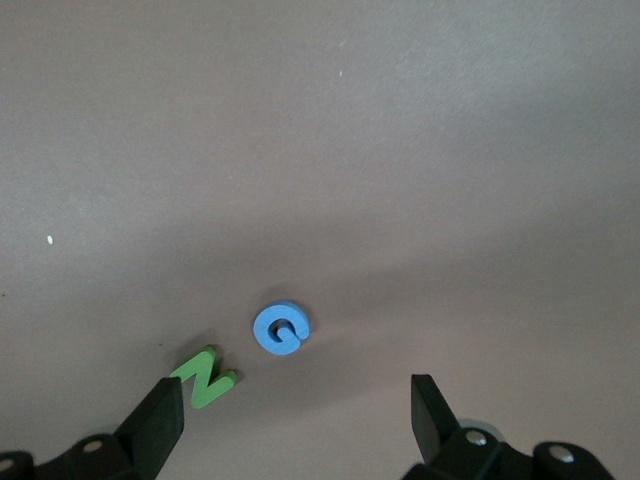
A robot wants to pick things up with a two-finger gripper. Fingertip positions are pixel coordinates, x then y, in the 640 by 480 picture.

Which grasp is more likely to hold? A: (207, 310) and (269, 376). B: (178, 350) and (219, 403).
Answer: B

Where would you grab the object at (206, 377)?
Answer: [[166, 353], [246, 395]]

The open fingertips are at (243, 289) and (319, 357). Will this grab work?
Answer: Yes

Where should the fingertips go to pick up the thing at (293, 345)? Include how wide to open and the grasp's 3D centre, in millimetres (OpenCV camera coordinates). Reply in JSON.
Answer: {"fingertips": [[239, 313], [325, 335]], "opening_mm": 54, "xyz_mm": [-24, 50, 234]}

